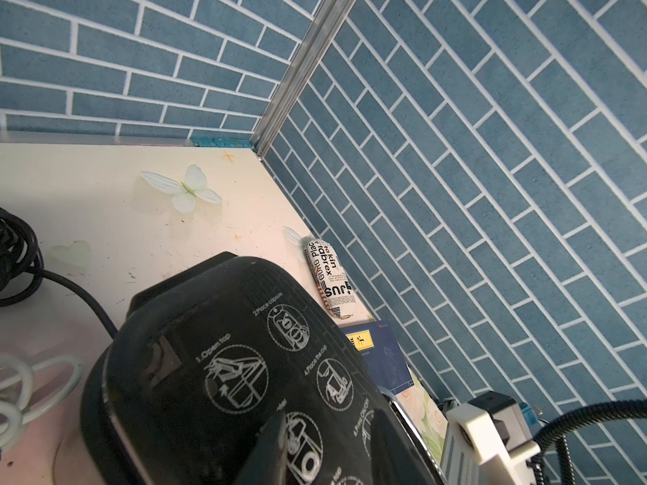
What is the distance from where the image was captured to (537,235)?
0.439 meters

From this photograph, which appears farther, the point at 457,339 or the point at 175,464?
the point at 457,339

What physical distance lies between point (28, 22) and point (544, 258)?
2.355 feet

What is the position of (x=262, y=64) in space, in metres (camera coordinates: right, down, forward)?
(-0.111, -0.303, 0.517)

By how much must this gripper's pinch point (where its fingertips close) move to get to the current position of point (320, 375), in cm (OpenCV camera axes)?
(-0.3, -0.4, 1.9)

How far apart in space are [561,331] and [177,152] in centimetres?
72.2

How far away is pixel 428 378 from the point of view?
610mm

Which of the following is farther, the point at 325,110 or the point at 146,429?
the point at 325,110

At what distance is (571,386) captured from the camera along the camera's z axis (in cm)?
46.6

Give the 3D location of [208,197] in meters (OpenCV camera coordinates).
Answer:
(-0.192, -0.069, 0.463)

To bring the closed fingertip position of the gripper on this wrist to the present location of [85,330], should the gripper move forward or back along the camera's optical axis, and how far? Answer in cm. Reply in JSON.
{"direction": "forward", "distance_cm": 17.6}

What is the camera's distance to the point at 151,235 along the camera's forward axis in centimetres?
36.5

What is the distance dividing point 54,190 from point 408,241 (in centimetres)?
54.0

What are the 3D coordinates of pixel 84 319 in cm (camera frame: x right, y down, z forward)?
(-24.0, 7.2, 27.2)

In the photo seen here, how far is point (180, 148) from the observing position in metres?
0.485

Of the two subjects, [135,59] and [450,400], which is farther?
[450,400]

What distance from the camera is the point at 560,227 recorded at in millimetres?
422

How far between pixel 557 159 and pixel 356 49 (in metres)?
0.374

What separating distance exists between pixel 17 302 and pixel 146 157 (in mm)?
251

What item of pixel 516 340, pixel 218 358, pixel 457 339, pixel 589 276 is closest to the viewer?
pixel 218 358

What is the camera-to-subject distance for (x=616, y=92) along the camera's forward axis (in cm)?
36.1

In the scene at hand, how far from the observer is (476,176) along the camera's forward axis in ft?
1.520

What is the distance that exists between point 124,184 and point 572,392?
80.0 centimetres

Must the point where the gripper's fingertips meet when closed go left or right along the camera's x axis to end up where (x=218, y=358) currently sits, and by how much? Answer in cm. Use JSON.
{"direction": "left", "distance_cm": 3.9}

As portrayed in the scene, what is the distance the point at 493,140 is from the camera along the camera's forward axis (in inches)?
17.34

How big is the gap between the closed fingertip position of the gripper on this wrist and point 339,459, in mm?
19

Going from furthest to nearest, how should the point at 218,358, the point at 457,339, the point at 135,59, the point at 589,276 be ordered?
the point at 457,339, the point at 589,276, the point at 135,59, the point at 218,358
